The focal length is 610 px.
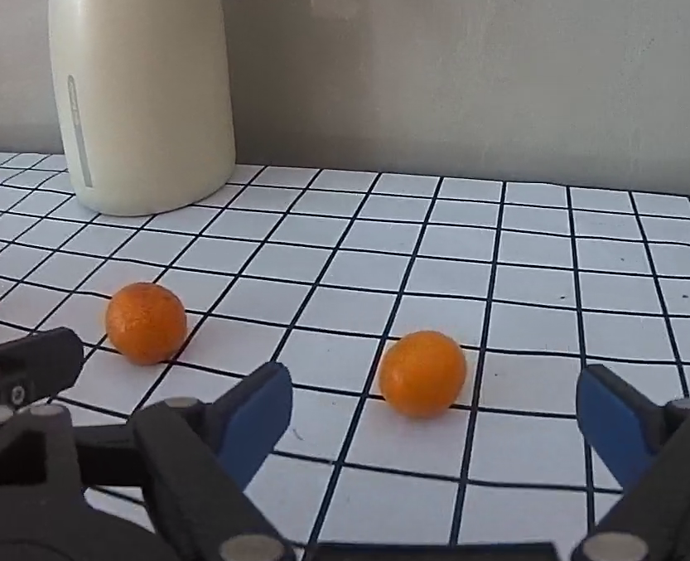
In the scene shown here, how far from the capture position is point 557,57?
411 millimetres

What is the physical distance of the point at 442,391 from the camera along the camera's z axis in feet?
0.762

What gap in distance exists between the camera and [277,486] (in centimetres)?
22.2

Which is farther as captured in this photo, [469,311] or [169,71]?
[169,71]

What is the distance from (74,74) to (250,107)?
0.169 m

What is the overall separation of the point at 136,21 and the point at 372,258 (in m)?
0.214

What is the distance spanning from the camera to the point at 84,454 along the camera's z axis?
83 millimetres

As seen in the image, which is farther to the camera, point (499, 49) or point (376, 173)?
point (376, 173)

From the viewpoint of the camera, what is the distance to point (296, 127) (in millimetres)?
501

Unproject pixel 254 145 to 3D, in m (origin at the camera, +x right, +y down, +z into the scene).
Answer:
(-0.079, -0.114, 0.519)

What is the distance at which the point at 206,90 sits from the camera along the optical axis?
403 millimetres

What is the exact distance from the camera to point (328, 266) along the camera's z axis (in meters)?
0.355

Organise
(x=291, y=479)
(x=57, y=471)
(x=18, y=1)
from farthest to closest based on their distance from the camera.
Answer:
(x=18, y=1) > (x=291, y=479) > (x=57, y=471)

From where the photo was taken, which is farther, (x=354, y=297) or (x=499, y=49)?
(x=499, y=49)

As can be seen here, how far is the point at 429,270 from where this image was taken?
1.127 ft

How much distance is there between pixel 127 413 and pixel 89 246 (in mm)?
170

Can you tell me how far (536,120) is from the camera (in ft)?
1.442

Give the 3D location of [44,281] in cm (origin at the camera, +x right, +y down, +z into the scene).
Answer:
(-18.9, 0.4, 35.5)

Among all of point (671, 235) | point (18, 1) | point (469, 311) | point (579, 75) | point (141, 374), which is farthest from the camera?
point (18, 1)

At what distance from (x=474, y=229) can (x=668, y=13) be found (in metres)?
0.216

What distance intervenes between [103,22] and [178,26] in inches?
2.01

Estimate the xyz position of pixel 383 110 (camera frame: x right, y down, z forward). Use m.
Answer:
(0.029, -0.133, 0.472)

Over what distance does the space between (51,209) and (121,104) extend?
0.122 metres
